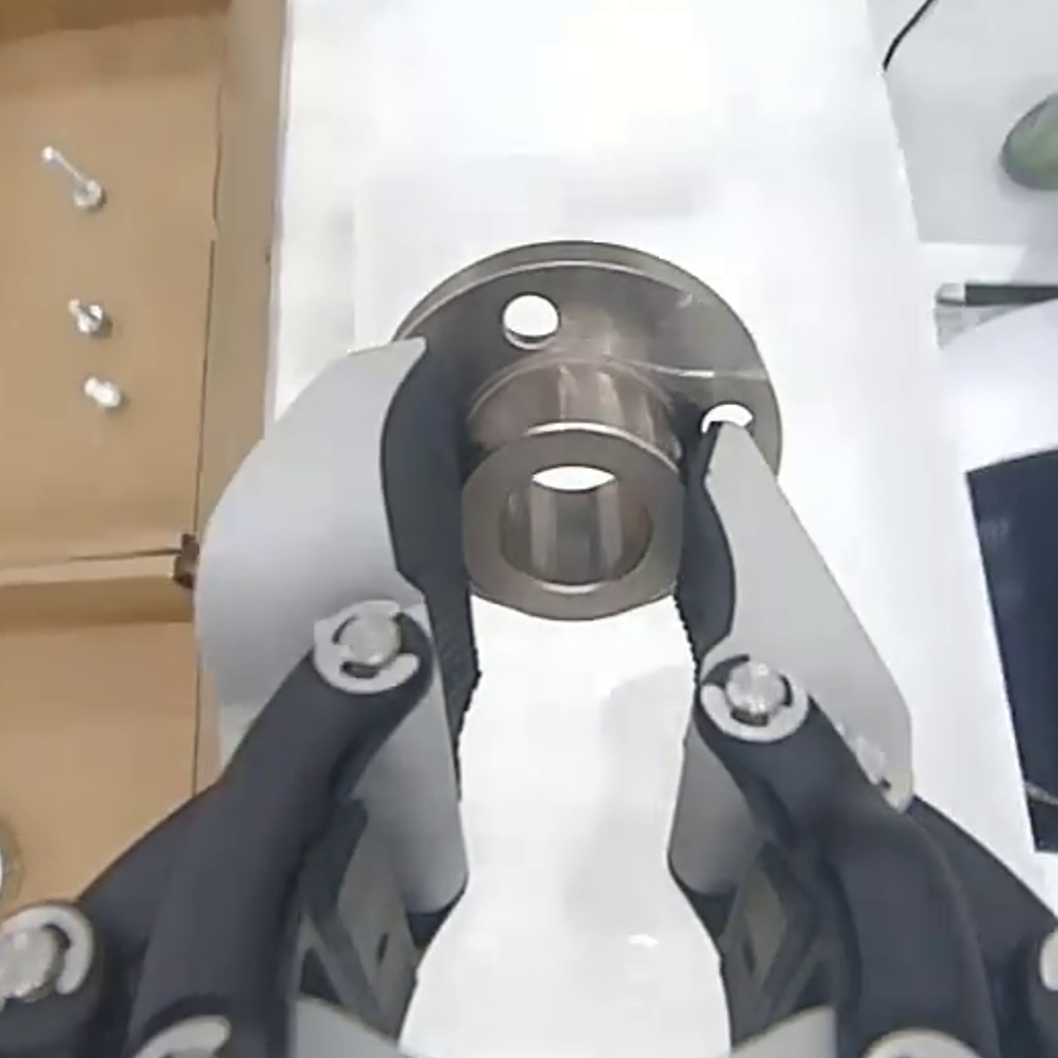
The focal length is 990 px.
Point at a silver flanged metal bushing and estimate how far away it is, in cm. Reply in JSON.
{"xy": [588, 360], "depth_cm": 12.0}
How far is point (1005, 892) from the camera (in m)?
0.080
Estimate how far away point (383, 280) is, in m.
0.457
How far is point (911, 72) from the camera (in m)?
1.314
